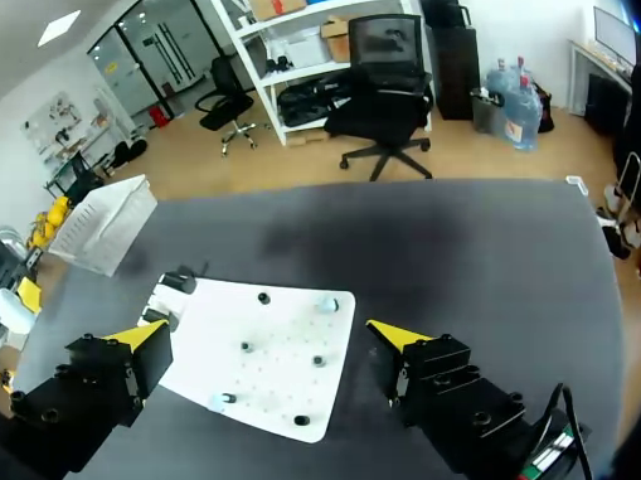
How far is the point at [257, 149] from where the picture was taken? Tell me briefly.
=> The point at [257, 149] has a depth from the camera of 213.5 cm.
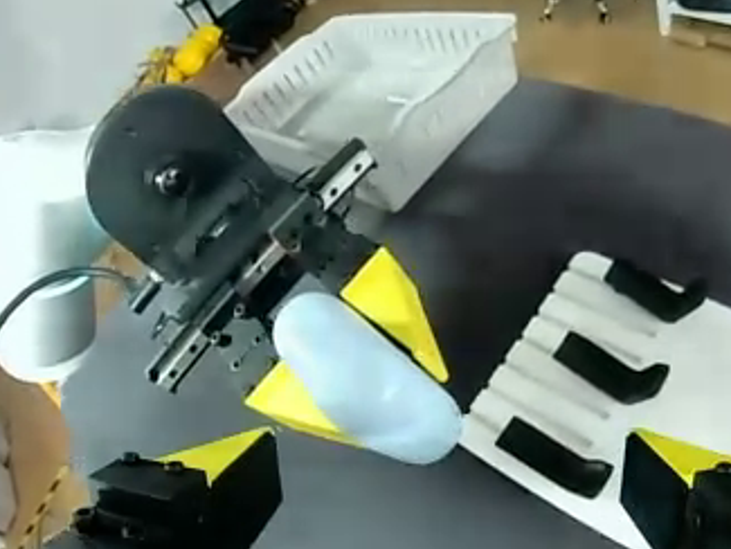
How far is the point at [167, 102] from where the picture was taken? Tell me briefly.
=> The point at [167, 102] has a depth from the camera of 17.1 cm.
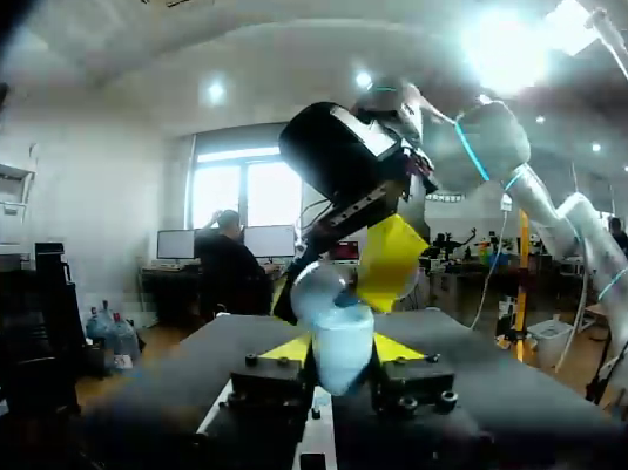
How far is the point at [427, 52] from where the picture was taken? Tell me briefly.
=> The point at [427, 52] has a depth from the camera of 157.8 cm.
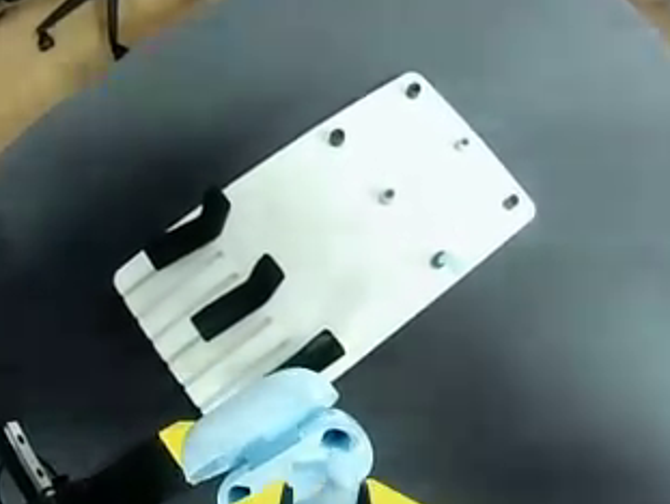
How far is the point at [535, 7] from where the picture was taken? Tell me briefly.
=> The point at [535, 7] has a depth from the camera of 41.8 cm.
